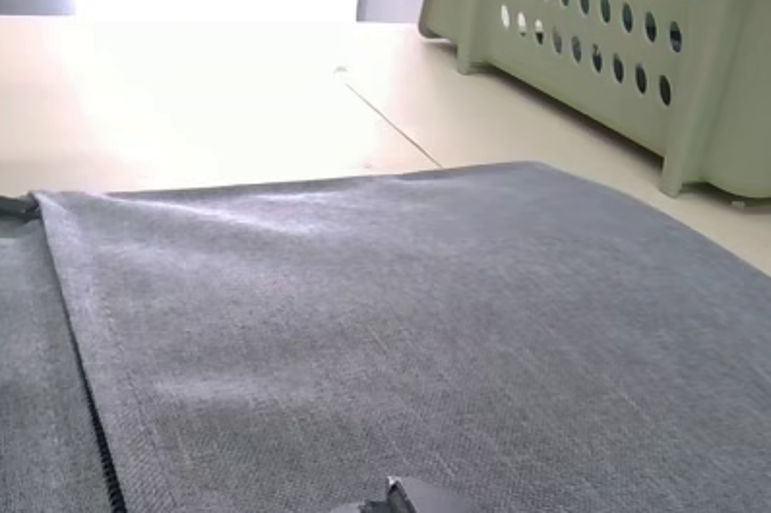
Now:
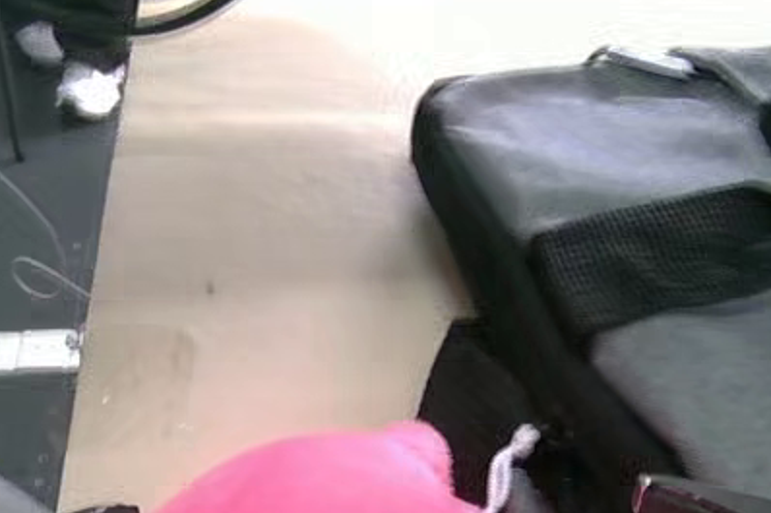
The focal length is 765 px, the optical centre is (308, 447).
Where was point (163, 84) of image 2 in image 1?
out of view
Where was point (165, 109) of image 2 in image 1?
out of view
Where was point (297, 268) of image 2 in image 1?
out of view
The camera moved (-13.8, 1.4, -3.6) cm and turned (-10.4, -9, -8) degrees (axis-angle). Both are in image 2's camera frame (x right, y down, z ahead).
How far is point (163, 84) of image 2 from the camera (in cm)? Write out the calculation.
Same point in image 1: out of view, so can't triangulate
Depth by eye ≈ 31.1 cm
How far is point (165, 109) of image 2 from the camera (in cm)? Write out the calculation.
Same point in image 1: out of view, so can't triangulate
Depth by eye ≈ 30.1 cm
